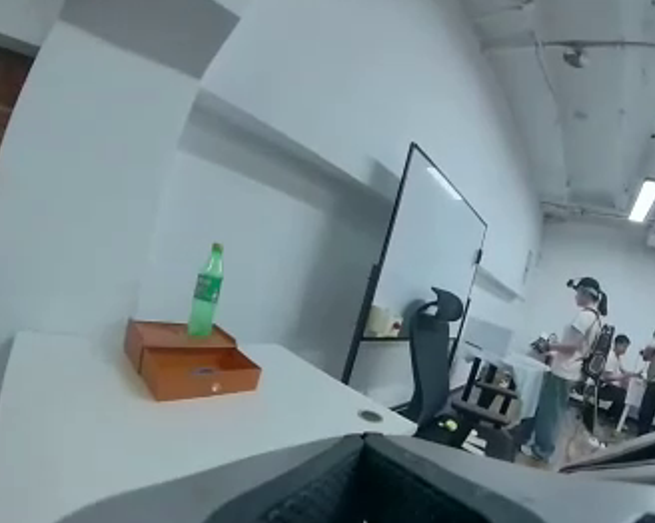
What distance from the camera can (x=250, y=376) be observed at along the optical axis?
63.9cm

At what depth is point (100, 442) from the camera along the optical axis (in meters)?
0.332

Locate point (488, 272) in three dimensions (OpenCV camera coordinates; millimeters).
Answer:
(1607, 90, 2778)

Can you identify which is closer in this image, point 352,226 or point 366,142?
point 366,142

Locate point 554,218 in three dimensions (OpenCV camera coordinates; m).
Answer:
(3.944, -0.834, 4.479)

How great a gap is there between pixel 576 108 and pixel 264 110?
3112mm

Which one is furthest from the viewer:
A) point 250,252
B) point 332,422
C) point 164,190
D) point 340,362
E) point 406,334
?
point 340,362

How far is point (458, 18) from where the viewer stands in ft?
5.579

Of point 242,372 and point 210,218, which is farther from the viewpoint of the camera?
point 210,218

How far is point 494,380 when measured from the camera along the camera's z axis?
2377mm

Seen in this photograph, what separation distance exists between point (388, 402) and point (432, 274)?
112.8cm

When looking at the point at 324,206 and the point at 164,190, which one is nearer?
the point at 164,190

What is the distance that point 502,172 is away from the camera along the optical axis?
2.655 m

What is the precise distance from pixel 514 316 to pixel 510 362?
2.728 metres

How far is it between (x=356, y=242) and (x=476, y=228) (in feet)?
3.226

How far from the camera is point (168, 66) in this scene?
68.0cm

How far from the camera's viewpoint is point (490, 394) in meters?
1.320

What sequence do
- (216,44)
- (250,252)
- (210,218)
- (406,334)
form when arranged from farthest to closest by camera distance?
(406,334)
(250,252)
(210,218)
(216,44)

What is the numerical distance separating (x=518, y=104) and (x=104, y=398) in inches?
142.36

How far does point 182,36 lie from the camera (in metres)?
0.632

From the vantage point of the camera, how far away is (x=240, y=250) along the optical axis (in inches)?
44.41

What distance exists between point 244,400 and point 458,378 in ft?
10.383

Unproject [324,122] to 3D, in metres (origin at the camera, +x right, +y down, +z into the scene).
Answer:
(-0.016, -0.526, 1.103)
